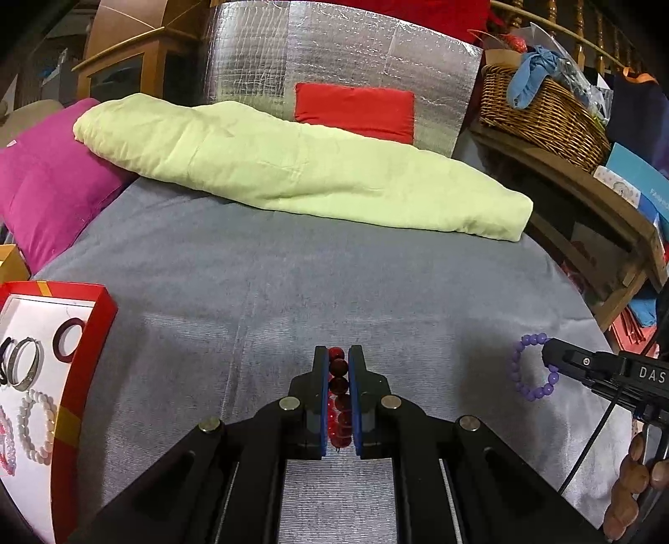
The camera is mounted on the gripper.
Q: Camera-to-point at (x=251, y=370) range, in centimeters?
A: 17.8
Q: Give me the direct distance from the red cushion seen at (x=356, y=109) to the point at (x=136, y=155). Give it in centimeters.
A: 68.5
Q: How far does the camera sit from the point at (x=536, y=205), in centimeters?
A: 72.6
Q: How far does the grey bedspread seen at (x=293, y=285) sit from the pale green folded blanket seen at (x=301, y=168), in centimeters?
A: 18.4
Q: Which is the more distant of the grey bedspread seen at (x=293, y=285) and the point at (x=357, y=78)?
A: point at (x=357, y=78)
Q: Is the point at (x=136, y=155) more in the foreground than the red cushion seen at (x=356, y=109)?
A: Yep
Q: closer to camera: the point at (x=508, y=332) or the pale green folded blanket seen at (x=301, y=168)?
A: point at (x=508, y=332)
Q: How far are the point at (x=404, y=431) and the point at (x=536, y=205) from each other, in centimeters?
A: 106.8
